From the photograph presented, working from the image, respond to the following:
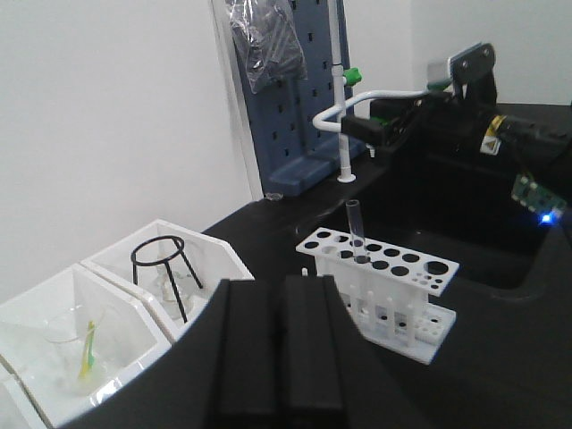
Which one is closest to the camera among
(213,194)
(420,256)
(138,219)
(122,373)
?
(122,373)

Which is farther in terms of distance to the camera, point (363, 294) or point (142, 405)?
point (363, 294)

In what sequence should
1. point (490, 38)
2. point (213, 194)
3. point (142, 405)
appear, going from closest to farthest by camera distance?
point (142, 405) < point (213, 194) < point (490, 38)

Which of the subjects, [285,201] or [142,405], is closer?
[142,405]

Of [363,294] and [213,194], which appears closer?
[363,294]

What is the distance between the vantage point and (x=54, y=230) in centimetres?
73.8

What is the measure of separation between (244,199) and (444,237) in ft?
1.71

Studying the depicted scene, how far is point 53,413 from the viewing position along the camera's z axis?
19.48 inches

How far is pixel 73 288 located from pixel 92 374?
147 millimetres

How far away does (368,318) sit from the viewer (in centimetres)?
62.5

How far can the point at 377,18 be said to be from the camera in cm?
137.7

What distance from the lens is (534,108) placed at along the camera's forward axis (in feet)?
4.39

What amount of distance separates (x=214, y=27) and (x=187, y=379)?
925 millimetres

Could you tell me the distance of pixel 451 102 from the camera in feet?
1.39

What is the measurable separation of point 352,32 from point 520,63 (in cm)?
53.5

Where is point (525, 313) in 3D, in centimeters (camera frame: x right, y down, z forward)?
(34.5, 16.4, 62.3)

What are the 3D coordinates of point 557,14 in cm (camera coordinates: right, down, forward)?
(78.3, -51.0, 124.4)

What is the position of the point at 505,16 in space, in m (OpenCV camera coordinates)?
(0.682, -0.540, 1.334)

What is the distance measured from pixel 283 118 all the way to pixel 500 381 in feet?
2.39

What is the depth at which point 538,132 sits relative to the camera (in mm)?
375

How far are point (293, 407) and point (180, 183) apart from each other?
86.8 cm

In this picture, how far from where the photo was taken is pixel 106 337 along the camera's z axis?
2.108 ft

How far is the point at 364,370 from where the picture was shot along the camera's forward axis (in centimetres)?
8.6
